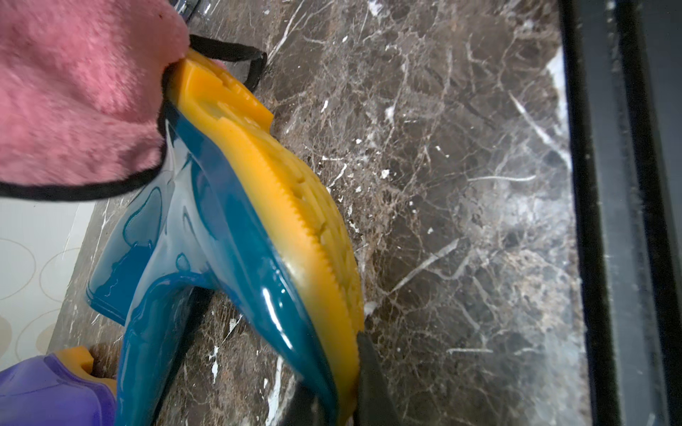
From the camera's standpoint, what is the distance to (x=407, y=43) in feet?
0.546

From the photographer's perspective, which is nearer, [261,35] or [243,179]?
[243,179]

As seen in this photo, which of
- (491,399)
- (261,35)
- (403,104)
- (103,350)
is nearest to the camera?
(491,399)

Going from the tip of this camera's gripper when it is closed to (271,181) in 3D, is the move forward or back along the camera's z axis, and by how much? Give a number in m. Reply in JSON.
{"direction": "back", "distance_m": 0.024}

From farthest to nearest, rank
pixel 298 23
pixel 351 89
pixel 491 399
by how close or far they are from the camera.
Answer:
pixel 298 23 → pixel 351 89 → pixel 491 399

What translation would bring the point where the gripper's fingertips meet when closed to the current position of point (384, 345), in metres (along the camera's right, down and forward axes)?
(0.025, 0.017, 0.033)

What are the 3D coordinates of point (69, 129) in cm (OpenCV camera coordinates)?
(-9.8, -2.8, 8.7)

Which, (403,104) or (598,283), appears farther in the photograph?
(403,104)

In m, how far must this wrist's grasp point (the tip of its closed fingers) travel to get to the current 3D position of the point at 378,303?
0.046

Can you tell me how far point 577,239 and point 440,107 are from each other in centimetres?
9.1

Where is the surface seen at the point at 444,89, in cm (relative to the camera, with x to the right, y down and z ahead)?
(6.4, -6.9, 14.4)

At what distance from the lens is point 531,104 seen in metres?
0.119

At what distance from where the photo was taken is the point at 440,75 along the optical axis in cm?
14.8

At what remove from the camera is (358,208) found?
6.16 inches

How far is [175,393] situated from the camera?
211mm

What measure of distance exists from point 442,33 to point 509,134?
0.080m

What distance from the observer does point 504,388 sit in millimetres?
100

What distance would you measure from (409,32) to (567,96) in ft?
0.344

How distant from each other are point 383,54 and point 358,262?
14.2 centimetres

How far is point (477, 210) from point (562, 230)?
0.033m

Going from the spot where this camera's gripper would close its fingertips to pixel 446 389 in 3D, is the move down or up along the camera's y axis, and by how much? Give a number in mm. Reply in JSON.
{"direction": "down", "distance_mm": 26}

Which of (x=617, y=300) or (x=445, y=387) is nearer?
(x=617, y=300)

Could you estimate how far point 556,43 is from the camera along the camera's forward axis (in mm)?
119

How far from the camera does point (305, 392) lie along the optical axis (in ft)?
0.215

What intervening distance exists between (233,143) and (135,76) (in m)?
0.050

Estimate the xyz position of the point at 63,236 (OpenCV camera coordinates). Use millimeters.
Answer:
(-552, 47, 478)

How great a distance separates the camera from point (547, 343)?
0.096 meters
